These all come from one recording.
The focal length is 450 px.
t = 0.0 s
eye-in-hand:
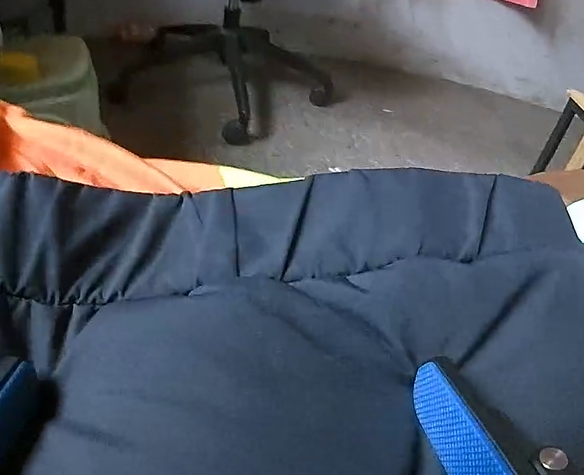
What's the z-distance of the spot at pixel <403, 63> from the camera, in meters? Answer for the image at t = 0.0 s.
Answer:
1.68 meters
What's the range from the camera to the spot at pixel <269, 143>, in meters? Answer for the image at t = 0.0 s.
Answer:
1.17 meters
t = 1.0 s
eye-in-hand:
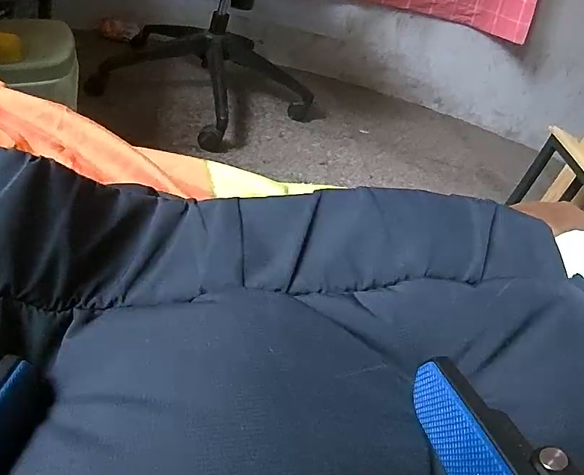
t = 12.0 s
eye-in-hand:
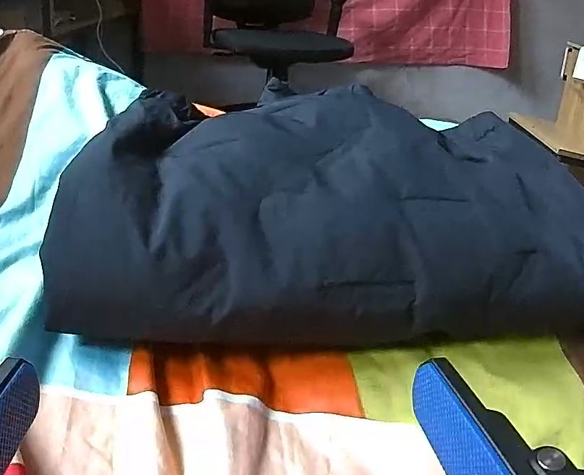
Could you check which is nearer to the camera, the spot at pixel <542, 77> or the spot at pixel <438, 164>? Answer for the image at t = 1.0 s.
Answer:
the spot at pixel <438, 164>
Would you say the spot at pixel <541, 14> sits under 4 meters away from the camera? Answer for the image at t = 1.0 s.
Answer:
yes
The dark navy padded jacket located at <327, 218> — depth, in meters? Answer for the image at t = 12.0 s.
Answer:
0.29 meters
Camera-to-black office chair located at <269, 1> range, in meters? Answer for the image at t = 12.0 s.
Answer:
1.62 meters
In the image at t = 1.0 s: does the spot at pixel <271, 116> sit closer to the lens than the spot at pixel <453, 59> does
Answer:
yes
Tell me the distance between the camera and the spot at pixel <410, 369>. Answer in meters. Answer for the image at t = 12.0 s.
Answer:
0.31 meters
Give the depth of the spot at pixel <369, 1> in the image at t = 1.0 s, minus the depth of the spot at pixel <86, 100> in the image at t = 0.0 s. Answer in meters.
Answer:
0.80 meters
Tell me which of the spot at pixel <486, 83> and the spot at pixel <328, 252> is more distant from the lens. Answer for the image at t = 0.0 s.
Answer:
the spot at pixel <486, 83>
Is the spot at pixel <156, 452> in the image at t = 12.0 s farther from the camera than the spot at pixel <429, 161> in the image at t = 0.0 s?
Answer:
no
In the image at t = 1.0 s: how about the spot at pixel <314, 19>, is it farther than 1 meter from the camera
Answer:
yes
